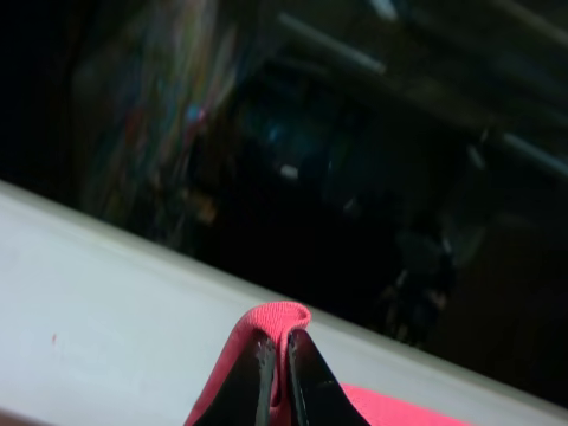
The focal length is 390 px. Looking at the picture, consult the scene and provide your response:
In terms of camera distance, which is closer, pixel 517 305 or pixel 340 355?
pixel 340 355

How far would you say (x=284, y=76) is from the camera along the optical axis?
0.755 meters

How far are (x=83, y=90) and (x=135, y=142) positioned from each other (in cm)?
13.2

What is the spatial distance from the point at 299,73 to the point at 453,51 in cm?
31.4

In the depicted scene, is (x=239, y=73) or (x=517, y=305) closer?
(x=239, y=73)

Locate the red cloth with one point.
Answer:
(276, 318)

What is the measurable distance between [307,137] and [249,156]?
123mm

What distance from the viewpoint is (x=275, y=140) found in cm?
76.8

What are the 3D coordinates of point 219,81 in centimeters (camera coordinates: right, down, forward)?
(-12.5, -25.5, 74.0)

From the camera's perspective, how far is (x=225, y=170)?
0.759 m

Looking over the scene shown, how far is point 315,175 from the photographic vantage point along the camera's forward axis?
78.6 cm

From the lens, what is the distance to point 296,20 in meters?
0.736

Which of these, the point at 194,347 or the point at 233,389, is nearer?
the point at 233,389

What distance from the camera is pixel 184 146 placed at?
744mm

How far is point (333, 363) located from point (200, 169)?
452 mm

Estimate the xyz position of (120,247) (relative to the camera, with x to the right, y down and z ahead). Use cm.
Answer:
(-28.0, 5.9, 65.0)

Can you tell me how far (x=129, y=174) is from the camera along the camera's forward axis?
2.415 feet

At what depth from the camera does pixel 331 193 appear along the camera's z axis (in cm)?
79.3
